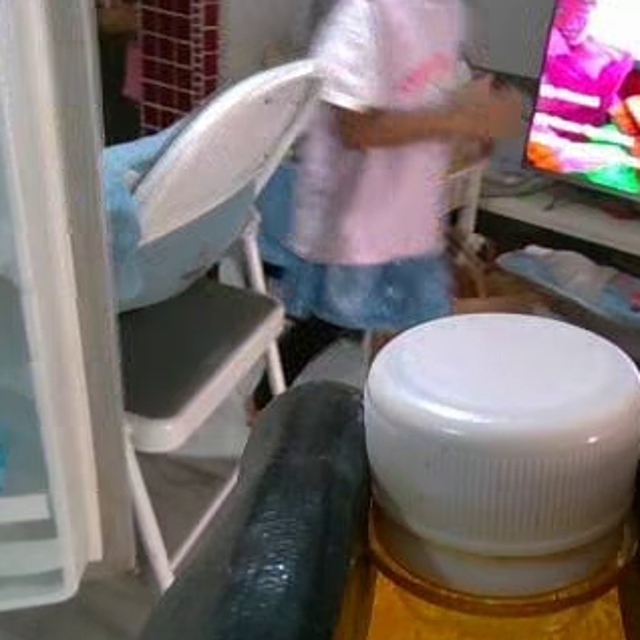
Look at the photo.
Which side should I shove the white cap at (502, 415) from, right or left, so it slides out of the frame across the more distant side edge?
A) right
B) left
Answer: A)
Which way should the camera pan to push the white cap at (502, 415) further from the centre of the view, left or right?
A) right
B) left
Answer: B)
